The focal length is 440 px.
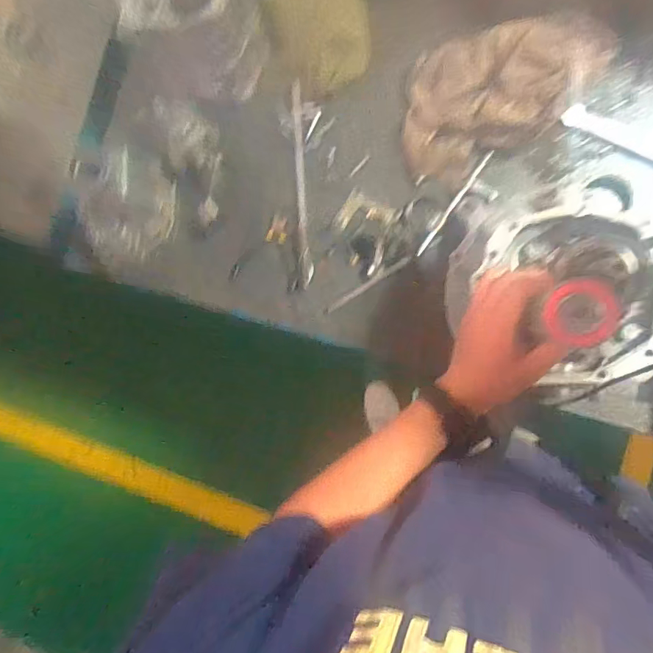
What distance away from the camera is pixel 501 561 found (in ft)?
1.023

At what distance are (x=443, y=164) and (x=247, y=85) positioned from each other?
35.6cm

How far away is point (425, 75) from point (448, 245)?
0.958 feet

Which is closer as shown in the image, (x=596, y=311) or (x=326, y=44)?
(x=596, y=311)

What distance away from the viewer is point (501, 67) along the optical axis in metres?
0.697

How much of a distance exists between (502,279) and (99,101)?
2.462ft

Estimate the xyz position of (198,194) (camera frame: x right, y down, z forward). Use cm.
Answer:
(-21.8, -22.4, 75.4)

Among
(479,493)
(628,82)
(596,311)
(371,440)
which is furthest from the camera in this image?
(628,82)

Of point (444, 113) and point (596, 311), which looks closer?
point (596, 311)

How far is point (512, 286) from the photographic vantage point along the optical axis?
40.5 centimetres

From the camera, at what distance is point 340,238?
0.749m

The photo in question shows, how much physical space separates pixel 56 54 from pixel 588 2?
89.6cm

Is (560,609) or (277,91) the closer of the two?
(560,609)

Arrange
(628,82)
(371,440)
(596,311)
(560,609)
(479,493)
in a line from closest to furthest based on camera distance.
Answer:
(560,609) → (596,311) → (479,493) → (371,440) → (628,82)

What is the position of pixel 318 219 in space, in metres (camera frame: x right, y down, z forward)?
(-0.013, -0.183, 0.760)

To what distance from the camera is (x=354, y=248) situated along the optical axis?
746 millimetres

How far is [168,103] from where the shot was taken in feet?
2.456

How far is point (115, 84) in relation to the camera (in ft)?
2.508

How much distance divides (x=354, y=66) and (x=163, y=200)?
1.296 ft

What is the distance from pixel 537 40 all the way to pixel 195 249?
2.063 ft

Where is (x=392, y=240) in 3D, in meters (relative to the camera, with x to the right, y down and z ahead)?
(0.109, -0.142, 0.732)

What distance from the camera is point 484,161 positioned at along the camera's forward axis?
73.2 centimetres

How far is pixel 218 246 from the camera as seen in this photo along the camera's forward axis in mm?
764
